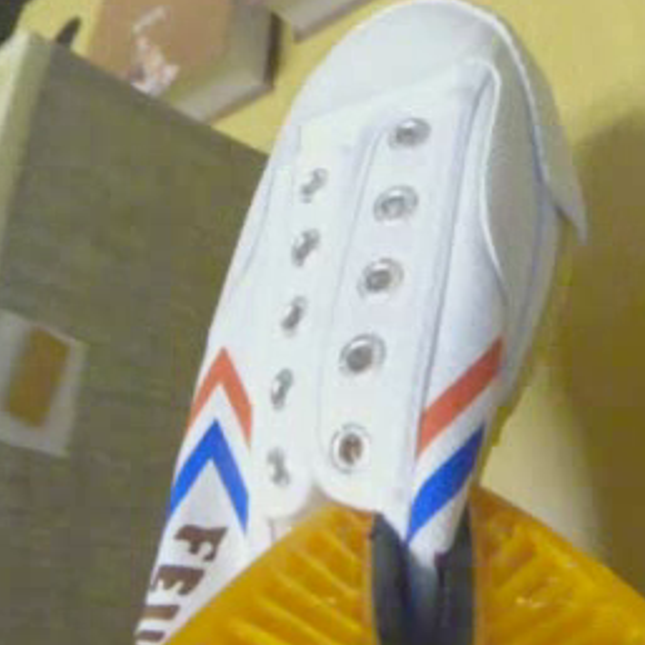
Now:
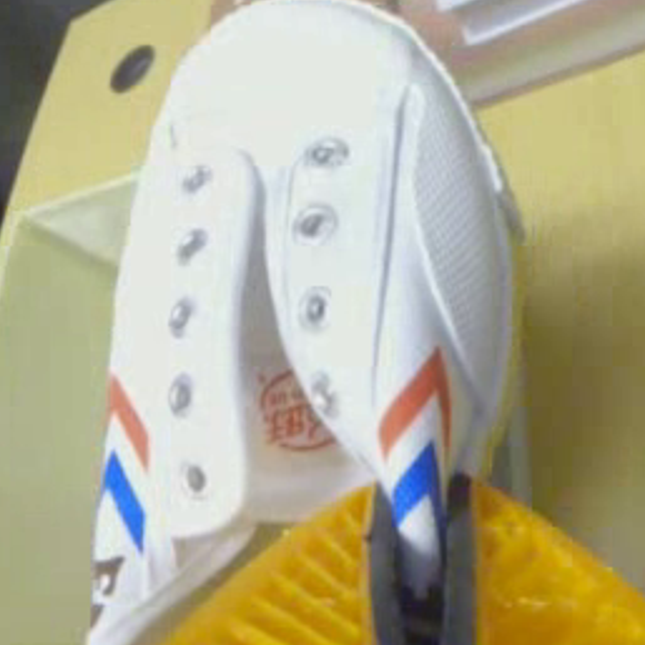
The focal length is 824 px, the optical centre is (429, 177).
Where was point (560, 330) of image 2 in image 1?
hidden
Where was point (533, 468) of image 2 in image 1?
hidden
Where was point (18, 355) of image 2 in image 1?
out of view
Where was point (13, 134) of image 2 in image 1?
out of view
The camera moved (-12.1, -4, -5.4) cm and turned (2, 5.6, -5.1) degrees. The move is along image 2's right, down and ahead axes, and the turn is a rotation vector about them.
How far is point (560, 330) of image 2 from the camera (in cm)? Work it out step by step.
Same point in image 1: hidden, so can't triangulate
Depth ≈ 40.1 cm
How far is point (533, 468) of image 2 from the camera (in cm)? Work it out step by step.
Same point in image 1: hidden, so can't triangulate
Depth ≈ 36.6 cm
